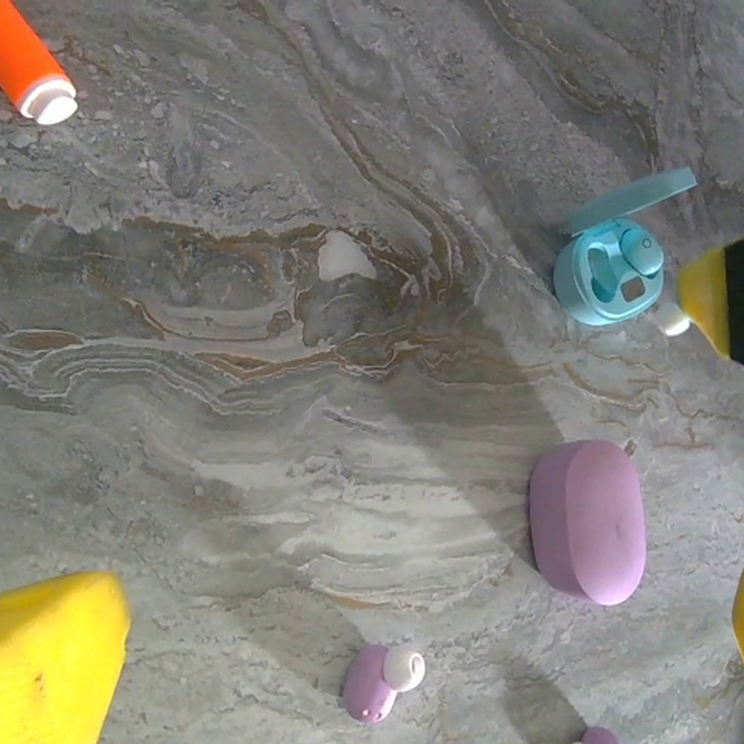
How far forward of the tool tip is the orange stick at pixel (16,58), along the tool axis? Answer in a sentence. Looking down the gripper's axis, the fingertips are behind the orange stick at pixel (16,58) by 0.105m.
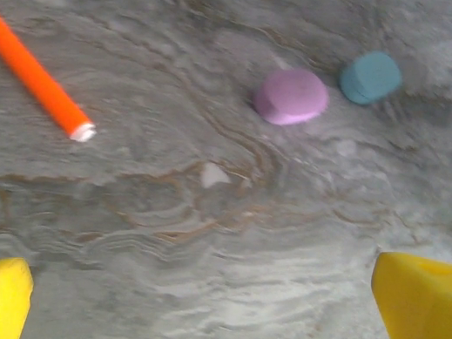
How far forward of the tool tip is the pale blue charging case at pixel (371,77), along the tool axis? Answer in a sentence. Looking down the gripper's axis, the fingertips are behind the pale blue charging case at pixel (371,77) by 0.235m.
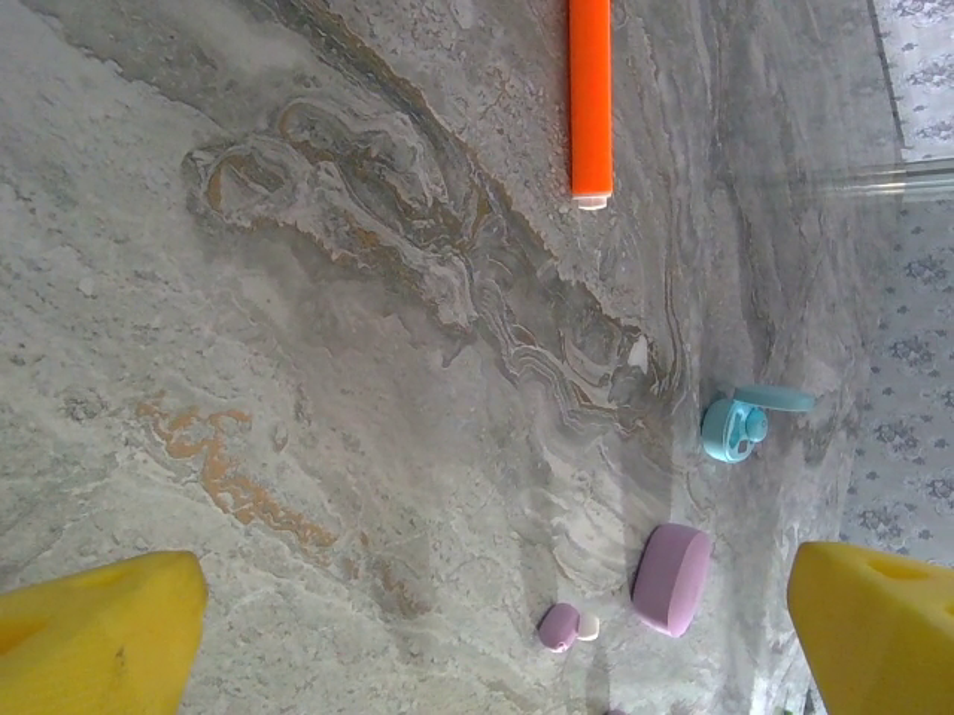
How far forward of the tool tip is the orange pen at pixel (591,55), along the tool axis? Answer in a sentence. Looking down the gripper's axis, the fingertips are behind the orange pen at pixel (591,55) by 0.184m.
